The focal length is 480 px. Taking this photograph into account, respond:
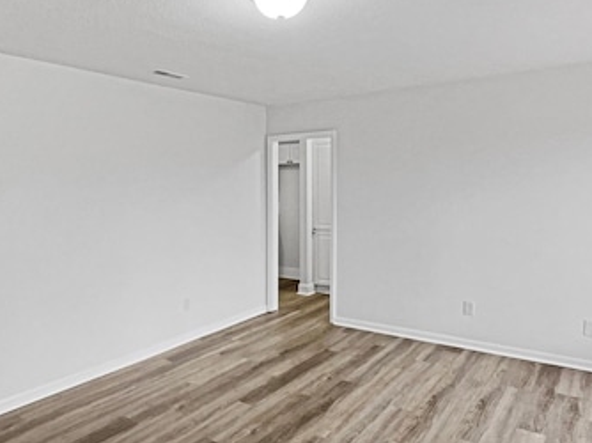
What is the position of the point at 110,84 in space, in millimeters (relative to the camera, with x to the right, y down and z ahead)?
(-1566, -1159, 3845)

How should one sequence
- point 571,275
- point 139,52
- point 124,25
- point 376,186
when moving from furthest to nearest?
point 376,186 > point 571,275 > point 139,52 > point 124,25

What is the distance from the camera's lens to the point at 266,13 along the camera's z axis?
2.22m

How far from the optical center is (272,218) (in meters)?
5.70

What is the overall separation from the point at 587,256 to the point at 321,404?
8.09 feet

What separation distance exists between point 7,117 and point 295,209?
498 cm

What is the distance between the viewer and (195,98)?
4691 mm

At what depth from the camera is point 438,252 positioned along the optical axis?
4.69m

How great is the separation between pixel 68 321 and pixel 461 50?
11.6 feet

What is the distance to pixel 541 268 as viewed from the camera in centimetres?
423

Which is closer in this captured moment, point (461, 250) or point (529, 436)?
point (529, 436)

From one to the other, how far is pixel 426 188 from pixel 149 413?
124 inches

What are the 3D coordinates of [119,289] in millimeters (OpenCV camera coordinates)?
(-1515, 574, 3982)

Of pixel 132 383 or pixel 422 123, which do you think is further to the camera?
pixel 422 123

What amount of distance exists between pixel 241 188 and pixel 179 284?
1.34 metres

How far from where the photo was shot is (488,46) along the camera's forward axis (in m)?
3.34

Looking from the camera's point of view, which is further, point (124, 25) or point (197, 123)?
point (197, 123)

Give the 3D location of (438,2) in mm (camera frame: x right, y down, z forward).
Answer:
(728, -1138, 2481)

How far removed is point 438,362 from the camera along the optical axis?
424cm

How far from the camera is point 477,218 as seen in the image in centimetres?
448

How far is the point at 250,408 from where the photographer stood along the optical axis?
3.30 m

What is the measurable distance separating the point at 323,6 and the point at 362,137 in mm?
2608

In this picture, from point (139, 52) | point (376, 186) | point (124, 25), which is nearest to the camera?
point (124, 25)
